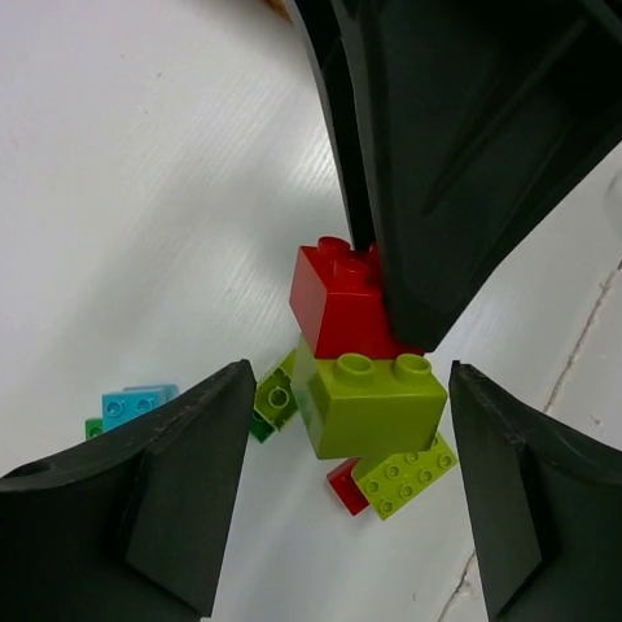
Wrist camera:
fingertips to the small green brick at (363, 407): 31 mm.
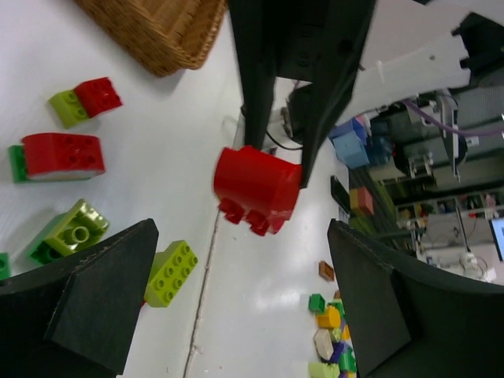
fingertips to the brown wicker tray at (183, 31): 438 mm.
